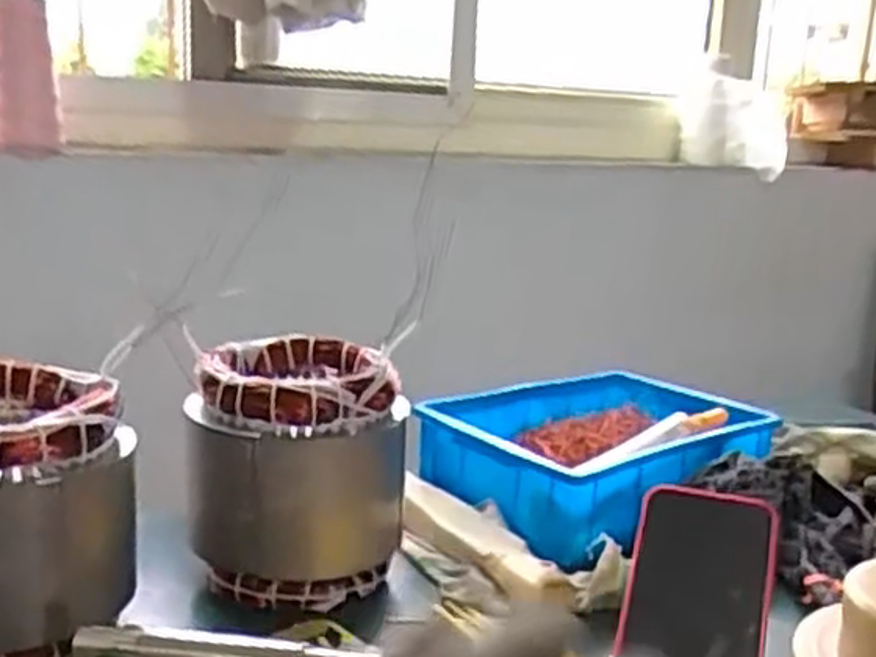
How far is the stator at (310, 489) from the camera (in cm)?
77.0
